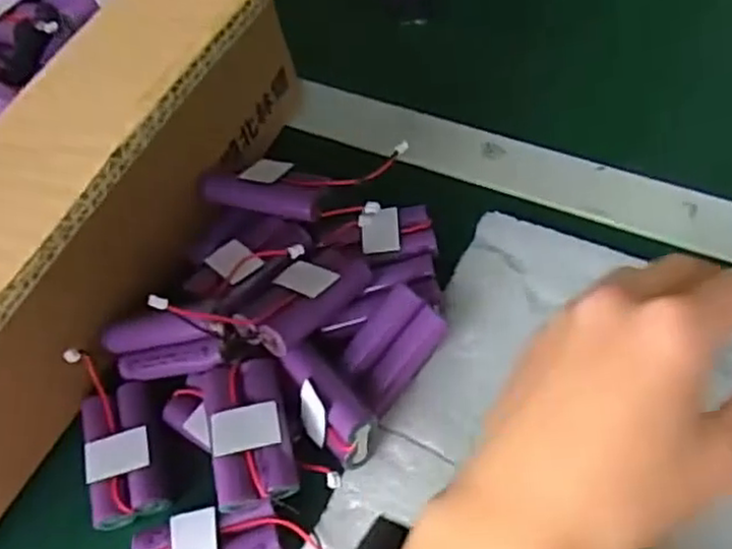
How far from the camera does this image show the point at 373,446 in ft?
1.149

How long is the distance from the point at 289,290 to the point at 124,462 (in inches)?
4.49

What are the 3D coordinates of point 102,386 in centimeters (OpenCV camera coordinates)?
(-13.4, 5.7, 38.3)

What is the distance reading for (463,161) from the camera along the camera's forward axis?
1.474 ft

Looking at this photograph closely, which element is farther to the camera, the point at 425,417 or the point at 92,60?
the point at 425,417

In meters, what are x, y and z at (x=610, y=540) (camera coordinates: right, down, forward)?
(0.072, 0.078, 0.208)

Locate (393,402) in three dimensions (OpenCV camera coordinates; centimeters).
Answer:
(1.4, 6.3, 35.6)

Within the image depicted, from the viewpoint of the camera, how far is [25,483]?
1.217ft

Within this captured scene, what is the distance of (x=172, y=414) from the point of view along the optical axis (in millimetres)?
376

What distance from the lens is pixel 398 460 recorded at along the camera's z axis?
1.137 ft

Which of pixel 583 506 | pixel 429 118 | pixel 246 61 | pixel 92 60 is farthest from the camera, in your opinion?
pixel 429 118

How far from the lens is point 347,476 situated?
1.138ft

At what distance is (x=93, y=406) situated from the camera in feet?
1.253

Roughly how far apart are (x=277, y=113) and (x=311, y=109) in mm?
36

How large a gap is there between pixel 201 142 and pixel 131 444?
16.0 centimetres

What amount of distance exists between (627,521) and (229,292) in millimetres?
232

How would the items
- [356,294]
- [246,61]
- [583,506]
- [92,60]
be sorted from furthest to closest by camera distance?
[246,61]
[356,294]
[92,60]
[583,506]

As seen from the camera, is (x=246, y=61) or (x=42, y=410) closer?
(x=42, y=410)

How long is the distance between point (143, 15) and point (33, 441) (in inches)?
8.18

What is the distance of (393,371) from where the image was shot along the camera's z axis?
0.356 meters

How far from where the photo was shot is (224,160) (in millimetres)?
431

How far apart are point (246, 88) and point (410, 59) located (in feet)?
0.514

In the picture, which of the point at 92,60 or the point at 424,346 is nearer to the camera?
the point at 92,60
